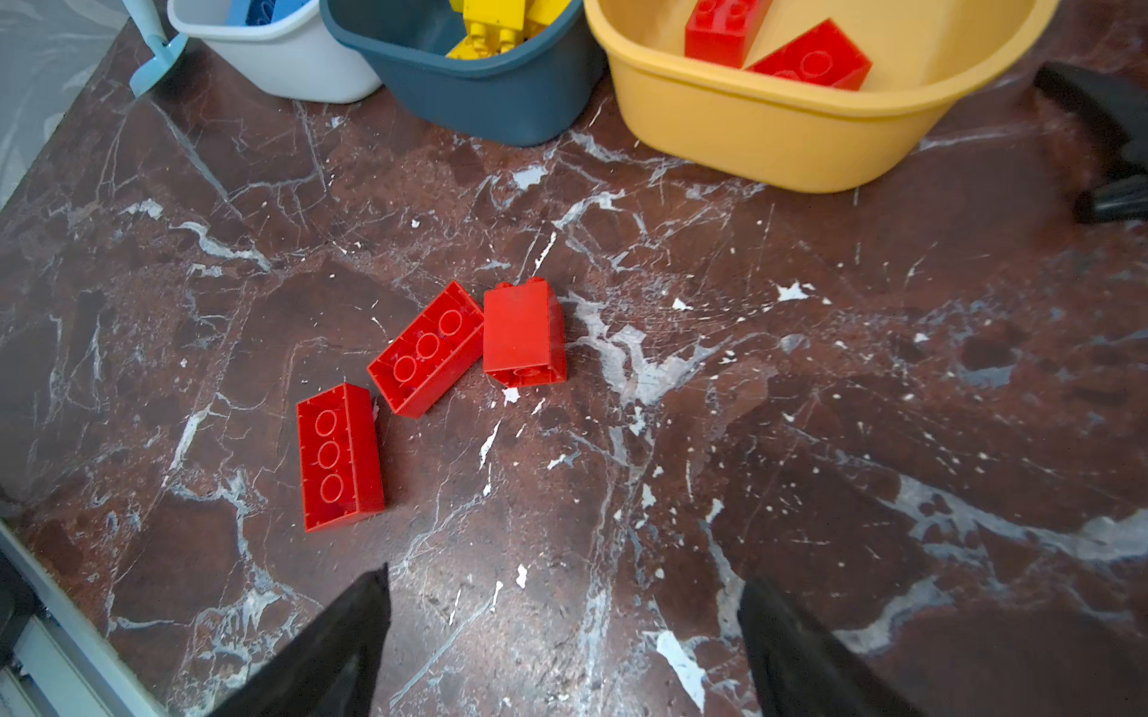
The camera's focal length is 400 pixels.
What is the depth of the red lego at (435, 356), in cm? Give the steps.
Real size ≈ 3.8 cm
Edge pixels: (406, 328), (458, 379)
Size in the image = √((458 − 406)² + (379 − 328)²) = 73 px
Depth = focal length × real size / size in the image = 400 × 3.8 / 73 = 20.8 cm
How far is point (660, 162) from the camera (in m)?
0.223
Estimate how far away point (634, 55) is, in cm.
15.9
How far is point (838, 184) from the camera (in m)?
0.177
